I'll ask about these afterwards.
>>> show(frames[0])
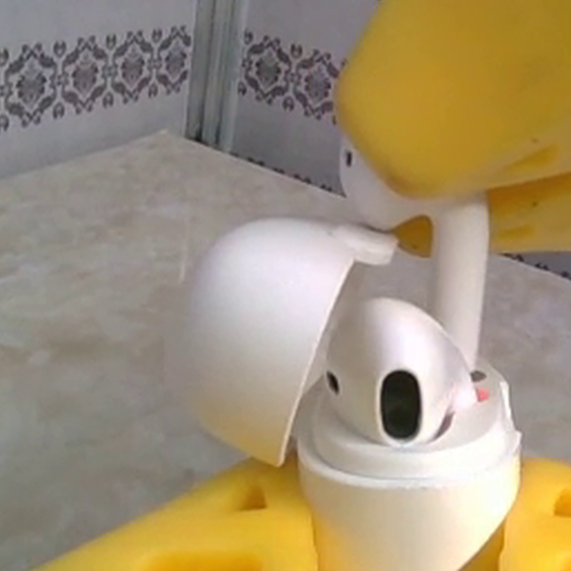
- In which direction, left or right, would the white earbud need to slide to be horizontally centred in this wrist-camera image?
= left
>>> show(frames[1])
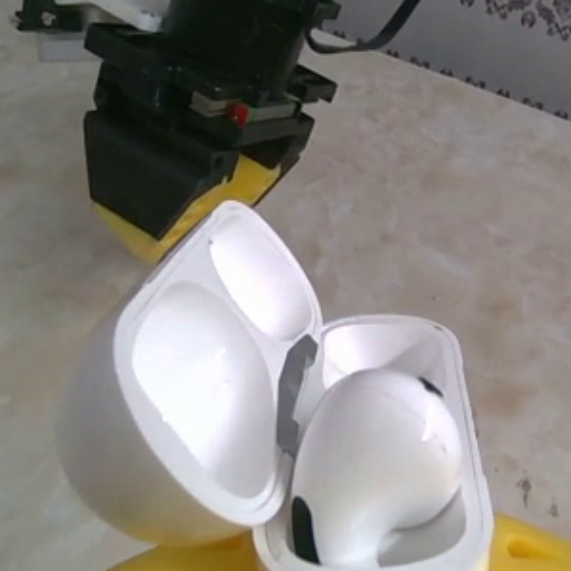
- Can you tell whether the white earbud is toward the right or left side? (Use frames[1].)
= right
